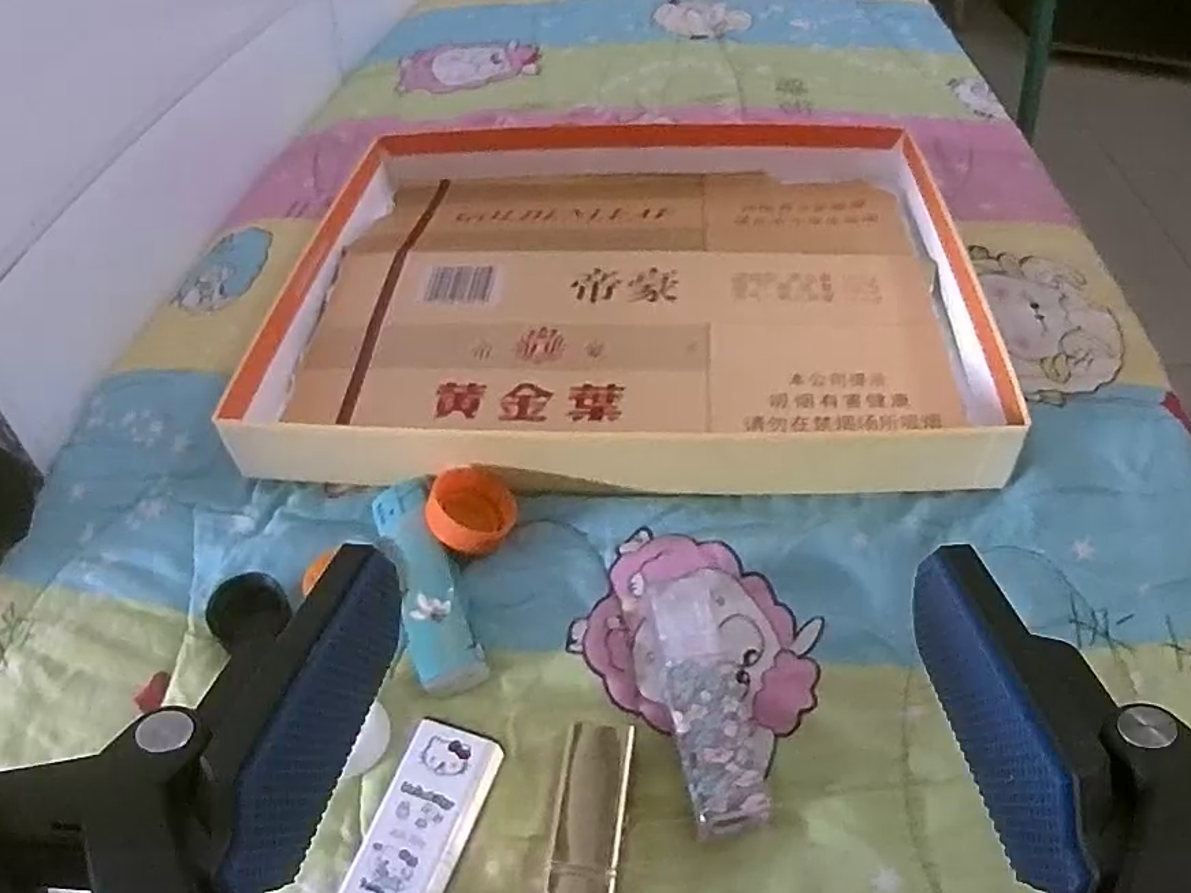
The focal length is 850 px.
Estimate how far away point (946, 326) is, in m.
0.363
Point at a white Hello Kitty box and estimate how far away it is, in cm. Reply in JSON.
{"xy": [413, 854], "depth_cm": 19.1}
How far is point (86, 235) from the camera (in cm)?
35.0
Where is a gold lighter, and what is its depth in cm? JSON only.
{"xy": [587, 826], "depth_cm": 20.7}
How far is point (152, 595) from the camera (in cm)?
26.1
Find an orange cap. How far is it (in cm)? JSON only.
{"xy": [471, 512], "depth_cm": 27.7}
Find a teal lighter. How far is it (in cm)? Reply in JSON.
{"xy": [430, 601], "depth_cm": 25.5}
